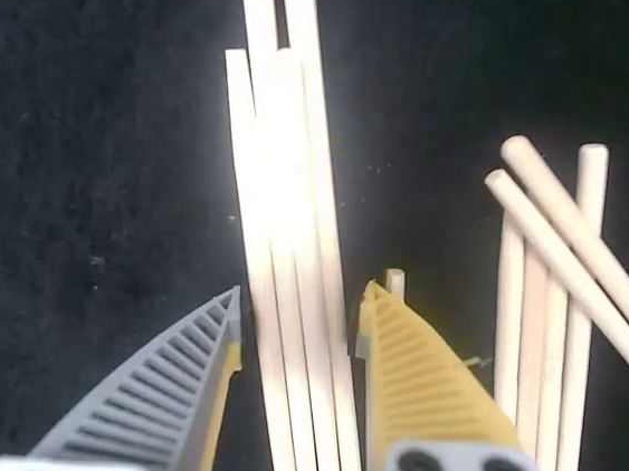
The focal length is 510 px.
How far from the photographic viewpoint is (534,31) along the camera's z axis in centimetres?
10.9

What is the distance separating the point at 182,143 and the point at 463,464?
81 mm

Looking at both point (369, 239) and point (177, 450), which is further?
point (369, 239)

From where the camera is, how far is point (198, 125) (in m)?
0.11

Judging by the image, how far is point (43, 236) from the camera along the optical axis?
113 mm

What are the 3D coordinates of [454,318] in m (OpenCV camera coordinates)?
(0.035, 0.021, 0.131)

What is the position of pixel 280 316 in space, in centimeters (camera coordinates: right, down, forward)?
(-0.8, 2.0, 12.2)

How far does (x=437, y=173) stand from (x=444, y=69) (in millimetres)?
23

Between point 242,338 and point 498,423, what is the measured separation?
0.06 meters

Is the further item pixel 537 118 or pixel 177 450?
pixel 537 118

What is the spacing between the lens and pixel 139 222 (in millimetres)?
114

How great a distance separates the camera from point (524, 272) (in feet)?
0.41

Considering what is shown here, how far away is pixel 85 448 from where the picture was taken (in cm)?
7.8

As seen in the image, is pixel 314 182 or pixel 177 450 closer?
pixel 177 450

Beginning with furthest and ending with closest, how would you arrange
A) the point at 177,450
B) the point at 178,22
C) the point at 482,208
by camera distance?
1. the point at 482,208
2. the point at 178,22
3. the point at 177,450

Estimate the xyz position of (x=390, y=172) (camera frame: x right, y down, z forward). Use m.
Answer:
(0.017, -0.014, 0.117)

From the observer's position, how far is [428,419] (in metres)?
0.09

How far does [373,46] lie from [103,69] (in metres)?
0.06

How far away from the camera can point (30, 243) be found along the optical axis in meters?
0.11

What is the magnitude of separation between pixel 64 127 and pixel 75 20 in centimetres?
2.2

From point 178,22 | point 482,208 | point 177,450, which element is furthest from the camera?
point 482,208

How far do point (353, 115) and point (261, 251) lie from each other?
3.8 cm

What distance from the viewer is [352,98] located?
4.36 inches
